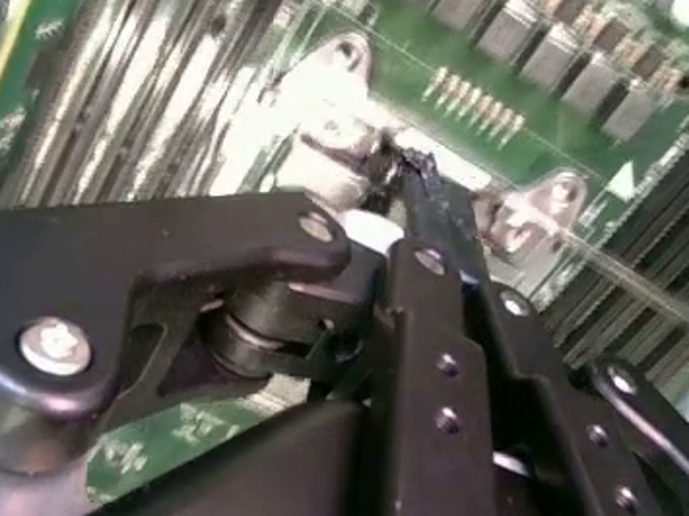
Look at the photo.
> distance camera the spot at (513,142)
6.4 in
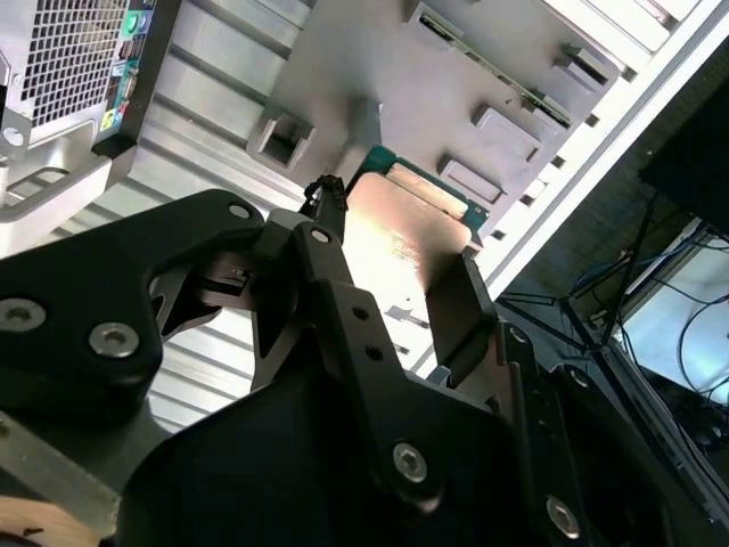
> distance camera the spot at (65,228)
16.1 in
